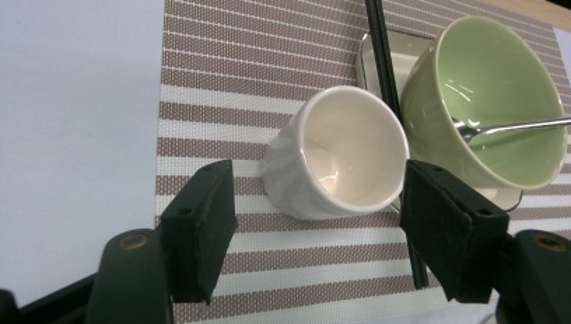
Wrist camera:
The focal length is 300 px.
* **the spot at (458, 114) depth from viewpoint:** 25.1 centimetres
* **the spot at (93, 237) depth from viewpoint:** 15.6 centimetres
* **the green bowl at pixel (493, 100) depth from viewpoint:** 24.3 centimetres
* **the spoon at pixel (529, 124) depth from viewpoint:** 22.0 centimetres
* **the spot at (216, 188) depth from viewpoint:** 8.5 centimetres
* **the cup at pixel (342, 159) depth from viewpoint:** 20.7 centimetres
